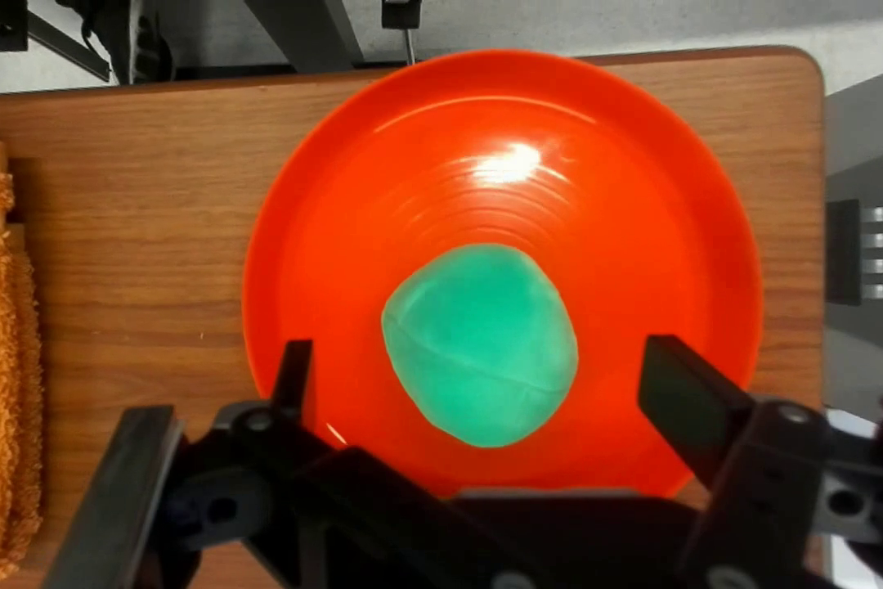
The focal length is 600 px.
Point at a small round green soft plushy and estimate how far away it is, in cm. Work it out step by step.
Location: (480, 338)
Edges: (428, 263), (539, 426)
Size in the image = √((539 - 428)² + (426 - 263)²) = 197 px
Physical size ≈ 6.4 cm
Distance from the camera = focal length × physical size / size in the image = 600 × 6.4 / 197 = 19.5 cm
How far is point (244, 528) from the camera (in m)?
0.115
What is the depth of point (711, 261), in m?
0.224
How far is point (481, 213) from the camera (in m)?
0.239
